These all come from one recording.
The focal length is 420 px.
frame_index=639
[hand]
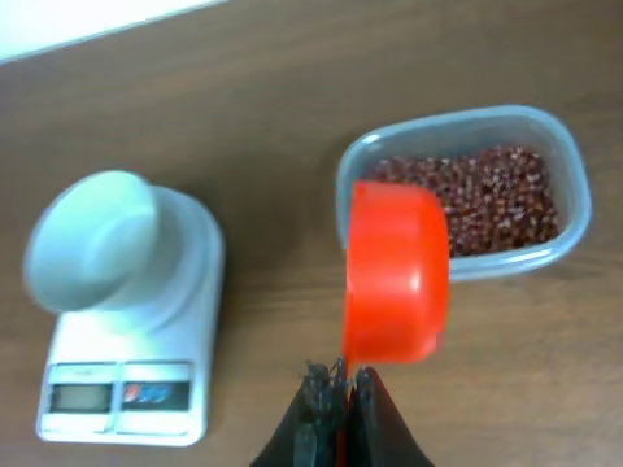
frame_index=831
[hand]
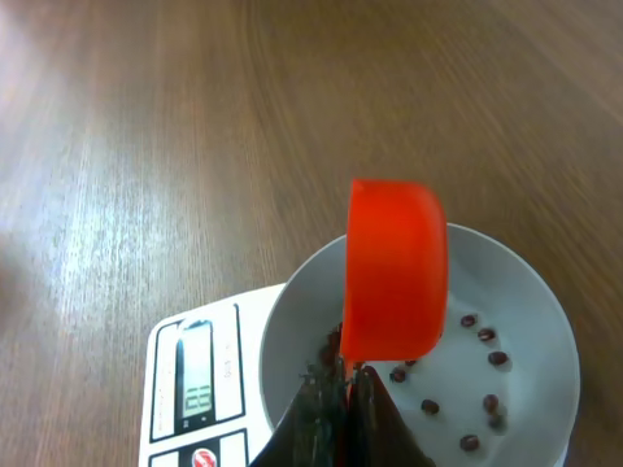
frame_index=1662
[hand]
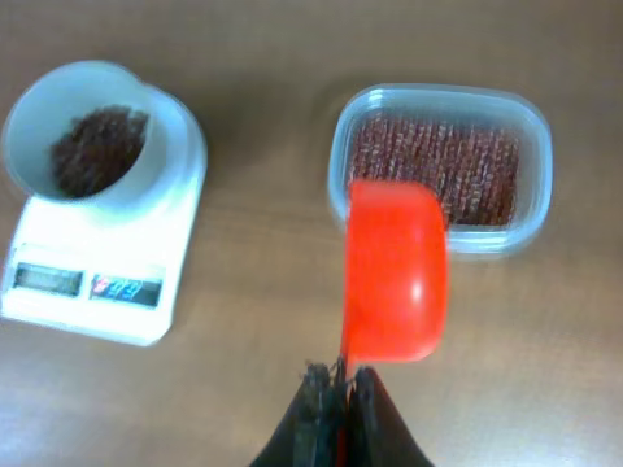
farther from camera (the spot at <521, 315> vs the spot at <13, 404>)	the spot at <13, 404>
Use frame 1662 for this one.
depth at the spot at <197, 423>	36.1 centimetres
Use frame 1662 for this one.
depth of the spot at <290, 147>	41.0 centimetres
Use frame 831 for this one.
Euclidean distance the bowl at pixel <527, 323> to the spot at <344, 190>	18.3 centimetres
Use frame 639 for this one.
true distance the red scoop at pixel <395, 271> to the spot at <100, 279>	35.2 centimetres
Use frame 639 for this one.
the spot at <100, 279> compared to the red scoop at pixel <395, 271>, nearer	the red scoop at pixel <395, 271>
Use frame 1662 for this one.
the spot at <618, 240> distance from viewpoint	33.9 centimetres
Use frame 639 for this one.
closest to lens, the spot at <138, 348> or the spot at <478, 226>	the spot at <478, 226>
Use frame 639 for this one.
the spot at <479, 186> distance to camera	29.8 centimetres
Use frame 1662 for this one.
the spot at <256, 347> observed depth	36.9 centimetres
